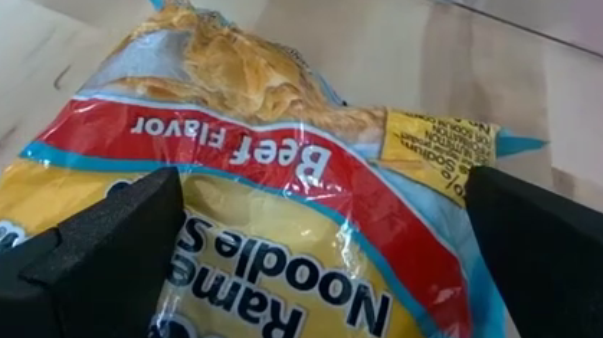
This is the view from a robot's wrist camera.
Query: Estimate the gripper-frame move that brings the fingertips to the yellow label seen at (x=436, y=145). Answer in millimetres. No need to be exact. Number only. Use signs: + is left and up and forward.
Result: -28, 6, 9
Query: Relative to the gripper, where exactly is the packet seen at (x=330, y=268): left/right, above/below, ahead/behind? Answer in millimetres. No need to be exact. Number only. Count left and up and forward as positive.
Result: 0, -10, -17
